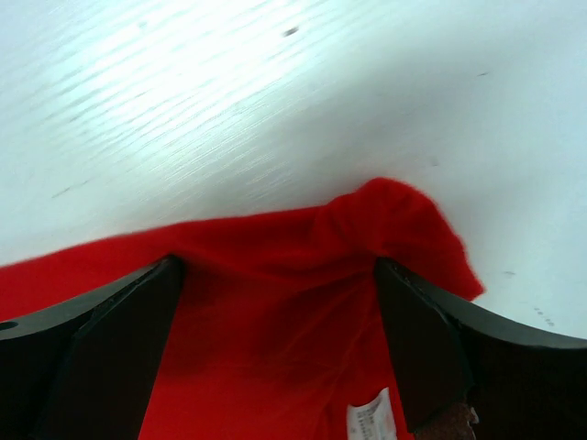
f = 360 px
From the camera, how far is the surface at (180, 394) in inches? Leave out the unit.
6.5
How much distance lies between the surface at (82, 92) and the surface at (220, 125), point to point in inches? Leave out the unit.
2.0
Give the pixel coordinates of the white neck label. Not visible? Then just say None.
(371, 417)
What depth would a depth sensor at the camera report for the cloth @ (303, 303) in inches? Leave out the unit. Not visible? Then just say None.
6.1
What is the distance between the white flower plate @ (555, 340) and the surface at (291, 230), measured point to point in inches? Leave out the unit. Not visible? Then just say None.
None
